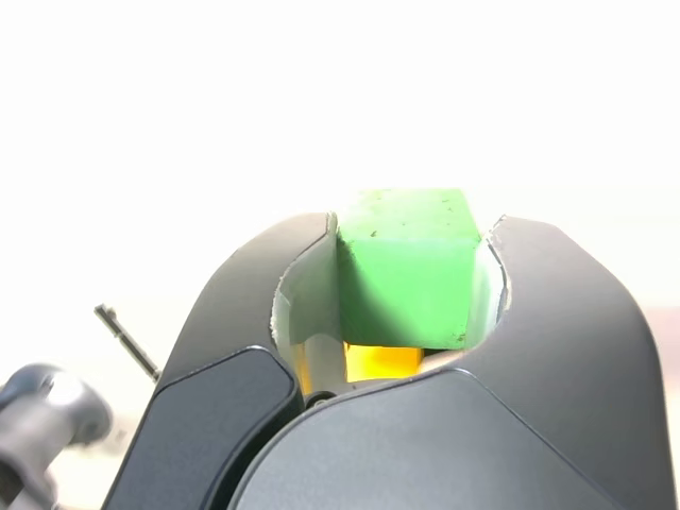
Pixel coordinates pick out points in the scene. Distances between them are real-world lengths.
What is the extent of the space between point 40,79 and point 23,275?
176 millimetres

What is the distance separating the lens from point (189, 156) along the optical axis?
0.278 metres

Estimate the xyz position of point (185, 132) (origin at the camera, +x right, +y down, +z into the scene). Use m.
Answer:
(-0.099, -0.081, 0.270)

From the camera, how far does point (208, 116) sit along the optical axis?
0.263 m

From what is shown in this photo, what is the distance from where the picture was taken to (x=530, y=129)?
0.232 meters

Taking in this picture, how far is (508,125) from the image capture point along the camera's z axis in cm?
23.3

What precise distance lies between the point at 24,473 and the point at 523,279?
44.7cm

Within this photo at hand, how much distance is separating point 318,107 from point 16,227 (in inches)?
10.71

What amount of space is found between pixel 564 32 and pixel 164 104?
234 mm

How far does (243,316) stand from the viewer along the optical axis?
8.0 centimetres

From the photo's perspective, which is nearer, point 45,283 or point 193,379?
point 193,379

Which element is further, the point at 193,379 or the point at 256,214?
the point at 256,214

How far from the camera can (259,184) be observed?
0.277 m

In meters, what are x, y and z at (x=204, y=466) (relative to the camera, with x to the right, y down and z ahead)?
(-0.019, 0.030, 0.058)

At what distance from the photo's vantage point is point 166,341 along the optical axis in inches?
14.12

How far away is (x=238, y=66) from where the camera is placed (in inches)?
9.68

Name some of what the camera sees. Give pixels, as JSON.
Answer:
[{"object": "green cube", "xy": [405, 265]}]

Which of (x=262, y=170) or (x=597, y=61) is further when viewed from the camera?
(x=262, y=170)
